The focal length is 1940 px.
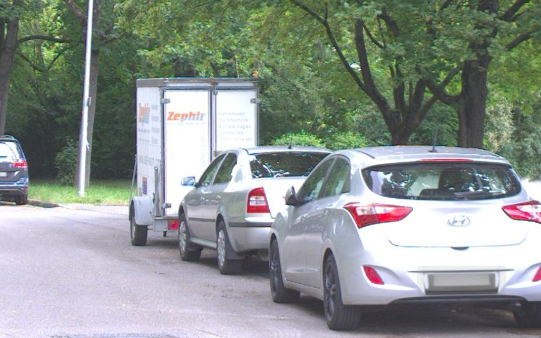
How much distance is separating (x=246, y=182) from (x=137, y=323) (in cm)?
570

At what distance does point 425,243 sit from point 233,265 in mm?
8516

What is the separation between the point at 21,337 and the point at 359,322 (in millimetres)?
2676

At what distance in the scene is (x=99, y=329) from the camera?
15.6m

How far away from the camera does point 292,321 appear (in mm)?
16400

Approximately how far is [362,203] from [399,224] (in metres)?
0.44

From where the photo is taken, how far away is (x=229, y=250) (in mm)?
22708

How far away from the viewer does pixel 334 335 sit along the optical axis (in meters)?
15.3

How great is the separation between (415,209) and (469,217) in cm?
41

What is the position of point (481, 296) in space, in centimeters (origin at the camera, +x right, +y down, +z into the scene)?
(162, 97, 1493)

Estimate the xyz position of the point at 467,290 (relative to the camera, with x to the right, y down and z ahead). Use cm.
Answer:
(152, 93, 1498)

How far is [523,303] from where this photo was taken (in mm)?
15040

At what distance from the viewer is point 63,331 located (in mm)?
15624

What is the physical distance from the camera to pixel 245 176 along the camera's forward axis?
2235 cm

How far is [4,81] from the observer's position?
71757 millimetres

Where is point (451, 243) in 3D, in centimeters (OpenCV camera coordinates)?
(140, 57, 1497)

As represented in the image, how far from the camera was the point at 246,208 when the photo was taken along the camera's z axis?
21704mm
